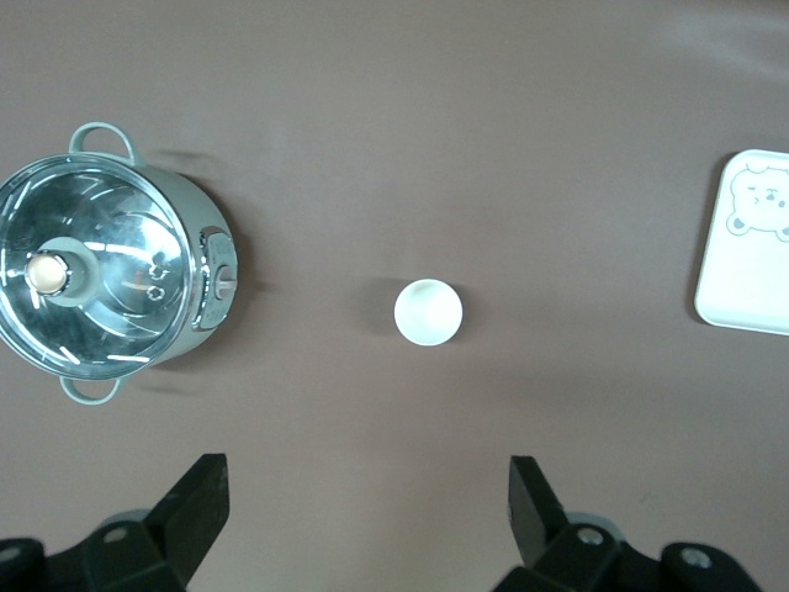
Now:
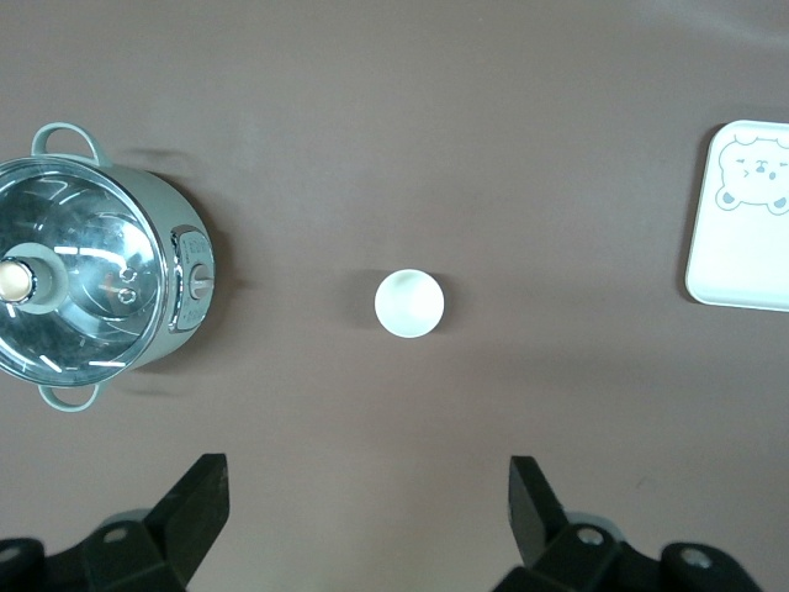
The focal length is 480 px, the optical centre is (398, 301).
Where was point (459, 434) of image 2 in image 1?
[468, 443]
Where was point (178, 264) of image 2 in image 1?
[205, 264]
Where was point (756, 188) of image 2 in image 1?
[765, 215]
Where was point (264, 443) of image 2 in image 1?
[275, 444]
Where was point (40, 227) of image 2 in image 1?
[68, 222]
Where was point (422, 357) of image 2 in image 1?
[435, 365]
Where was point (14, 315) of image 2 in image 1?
[39, 306]
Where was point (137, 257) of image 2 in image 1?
[161, 255]
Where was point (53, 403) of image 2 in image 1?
[74, 396]
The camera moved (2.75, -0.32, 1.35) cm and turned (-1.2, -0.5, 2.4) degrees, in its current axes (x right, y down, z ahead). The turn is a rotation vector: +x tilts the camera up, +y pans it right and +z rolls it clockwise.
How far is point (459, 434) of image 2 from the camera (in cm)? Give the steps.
Same point in image 1: (468, 443)
Lens distortion: small
Without the rotation = (468, 443) rotated by (1.2, 0.5, -2.4) degrees = (478, 429)
Parallax in x = 478 - 459 = 19 px
Pixels from centre = 478 - 398 = 80 px
Depth = (focal length * move right - pixels from centre * move ahead) / parallax = (480 * 2.75 - 80 * 1.35) / 19 = (1320 - 108) / 19 = 1212 / 19 = 63.8 cm
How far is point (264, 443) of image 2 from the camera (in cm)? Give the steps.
Same point in image 1: (275, 444)
Lens distortion: small
Without the rotation = (275, 444) rotated by (1.2, 0.5, -2.4) degrees = (286, 438)
Parallax in x = 286 - 264 = 22 px
Pixels from centre = 286 - 398 = -112 px
Depth = (focal length * move right - pixels from centre * move ahead) / parallax = (480 * 2.75 - (-112) * 1.35) / 22 = (1320 - (-151.2)) / 22 = 1471.2 / 22 = 66.9 cm
